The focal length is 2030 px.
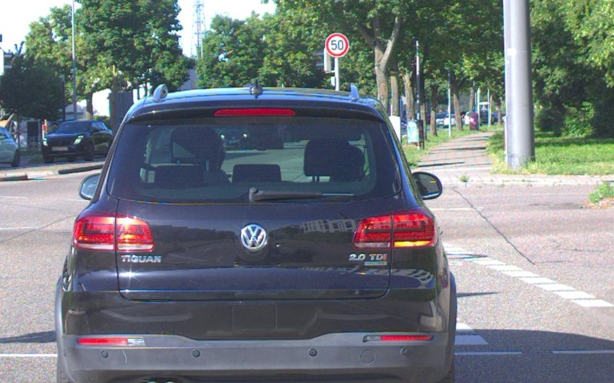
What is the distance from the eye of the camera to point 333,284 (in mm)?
8597

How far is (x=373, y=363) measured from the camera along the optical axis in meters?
8.50

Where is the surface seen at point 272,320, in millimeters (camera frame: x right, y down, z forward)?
(-145, 541, 8616)

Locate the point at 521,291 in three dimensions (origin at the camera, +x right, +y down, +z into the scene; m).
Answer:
(1.82, 0.84, 17.22)

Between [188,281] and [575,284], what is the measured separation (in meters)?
9.59

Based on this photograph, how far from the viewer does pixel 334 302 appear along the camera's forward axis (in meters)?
8.51

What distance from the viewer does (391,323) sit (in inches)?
335

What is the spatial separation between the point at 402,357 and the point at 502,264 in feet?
37.4

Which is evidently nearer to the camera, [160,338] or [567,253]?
[160,338]

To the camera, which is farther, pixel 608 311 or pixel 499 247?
pixel 499 247

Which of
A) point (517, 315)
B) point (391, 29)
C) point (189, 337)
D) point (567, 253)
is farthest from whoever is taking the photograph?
point (391, 29)

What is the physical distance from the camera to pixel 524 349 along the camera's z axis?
13266 millimetres

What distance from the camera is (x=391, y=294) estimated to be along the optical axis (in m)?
8.55

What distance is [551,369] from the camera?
12246 millimetres

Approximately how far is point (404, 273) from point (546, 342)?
201 inches

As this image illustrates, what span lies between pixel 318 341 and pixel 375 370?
0.93 feet

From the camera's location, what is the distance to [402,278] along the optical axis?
852 centimetres

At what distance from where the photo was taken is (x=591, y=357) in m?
12.8

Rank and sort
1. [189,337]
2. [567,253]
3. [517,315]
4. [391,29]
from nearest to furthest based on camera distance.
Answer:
1. [189,337]
2. [517,315]
3. [567,253]
4. [391,29]

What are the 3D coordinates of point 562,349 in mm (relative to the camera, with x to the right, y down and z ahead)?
(1665, 1026, 13225)

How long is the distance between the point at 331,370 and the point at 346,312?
0.81 ft

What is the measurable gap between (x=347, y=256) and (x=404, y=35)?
52.4 metres

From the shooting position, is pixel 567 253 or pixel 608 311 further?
pixel 567 253
